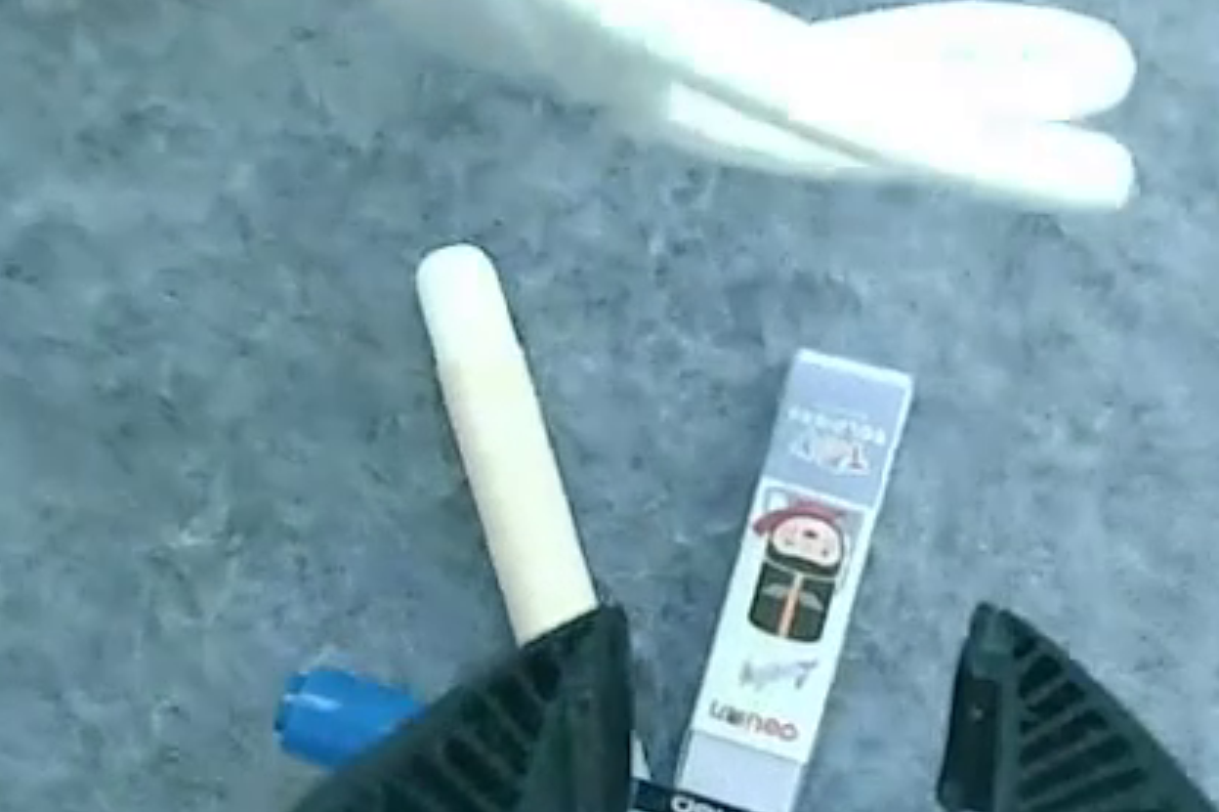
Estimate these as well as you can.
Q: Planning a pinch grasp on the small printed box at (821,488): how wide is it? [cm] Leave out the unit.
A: 1.6
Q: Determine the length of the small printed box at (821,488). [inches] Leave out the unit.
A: 2.3
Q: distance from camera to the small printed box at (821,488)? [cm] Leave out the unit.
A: 16.9
